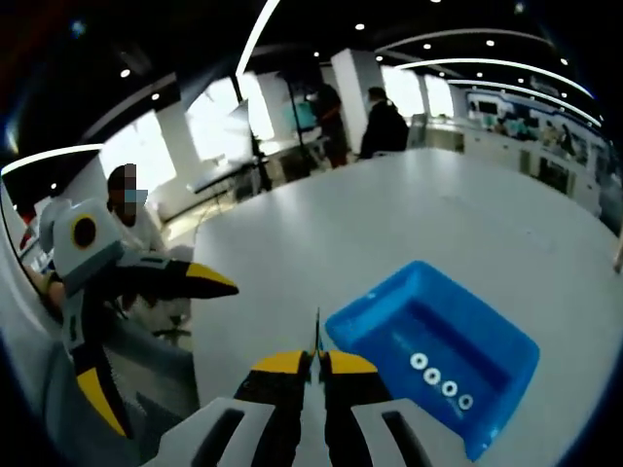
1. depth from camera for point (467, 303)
In this image, the depth of point (467, 303) is roughly 15.0 cm.
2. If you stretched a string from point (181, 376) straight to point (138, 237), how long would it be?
Straight-line distance, point (181, 376) to point (138, 237): 85.0 cm.
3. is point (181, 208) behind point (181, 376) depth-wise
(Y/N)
Y
